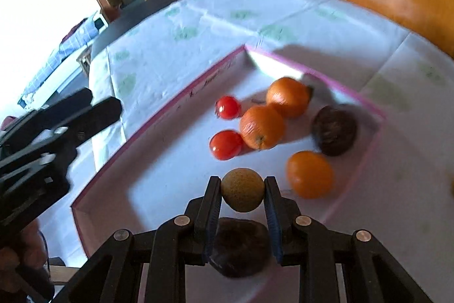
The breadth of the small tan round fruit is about 0.9 inches.
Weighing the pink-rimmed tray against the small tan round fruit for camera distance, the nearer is the small tan round fruit.
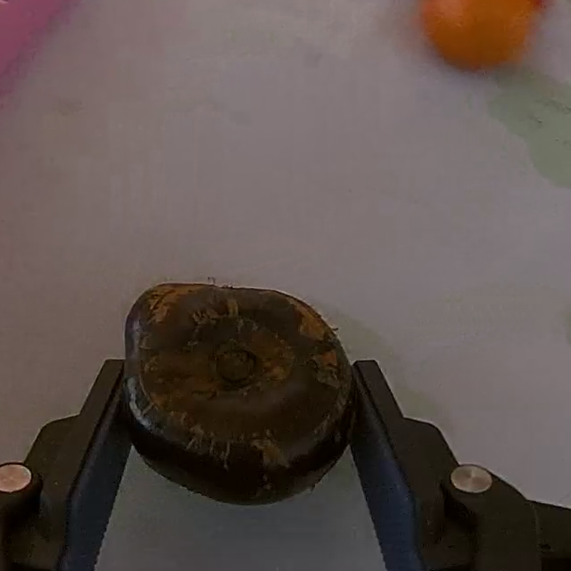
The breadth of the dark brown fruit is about 1.7 inches.
